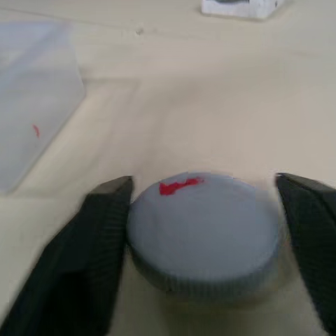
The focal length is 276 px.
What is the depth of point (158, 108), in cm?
18.4
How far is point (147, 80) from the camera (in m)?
0.214
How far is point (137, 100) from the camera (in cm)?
19.5
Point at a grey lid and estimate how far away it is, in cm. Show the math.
Pixel: (202, 234)
Opposite edges: (127, 229), (281, 244)
Apparent span = √((281 − 127)² + (244 − 229)²) = 155 px
True span ≈ 4.7 cm
Distance = focal length × true span ÷ apparent span = 276 × 4.7 ÷ 155 = 8.4 cm
